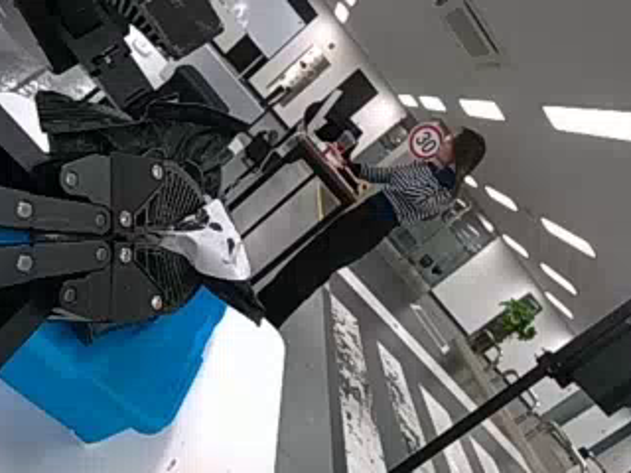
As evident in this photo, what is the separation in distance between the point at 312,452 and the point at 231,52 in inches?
229.72

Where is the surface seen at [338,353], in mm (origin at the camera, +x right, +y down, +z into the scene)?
(178, 898, 3272)

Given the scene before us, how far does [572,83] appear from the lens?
10.074ft

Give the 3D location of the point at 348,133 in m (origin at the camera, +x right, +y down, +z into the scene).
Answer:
(0.185, -0.580, 2.389)

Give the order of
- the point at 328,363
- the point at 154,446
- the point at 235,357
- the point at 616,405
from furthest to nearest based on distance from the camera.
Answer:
the point at 328,363, the point at 616,405, the point at 235,357, the point at 154,446

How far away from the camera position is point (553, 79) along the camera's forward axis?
3.228m

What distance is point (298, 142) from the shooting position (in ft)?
5.972

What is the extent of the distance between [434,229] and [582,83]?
309.9cm

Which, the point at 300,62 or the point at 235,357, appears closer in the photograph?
the point at 235,357

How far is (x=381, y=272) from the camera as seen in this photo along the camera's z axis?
19.937 feet

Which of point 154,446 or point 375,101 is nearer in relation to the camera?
point 154,446

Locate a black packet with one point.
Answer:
(115, 121)

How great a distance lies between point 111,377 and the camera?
17.17 inches

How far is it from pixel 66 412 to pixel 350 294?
461.0cm

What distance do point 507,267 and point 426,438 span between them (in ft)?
10.054

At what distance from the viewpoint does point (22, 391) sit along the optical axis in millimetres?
359

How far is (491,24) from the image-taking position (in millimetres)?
3446

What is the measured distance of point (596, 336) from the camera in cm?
153.9
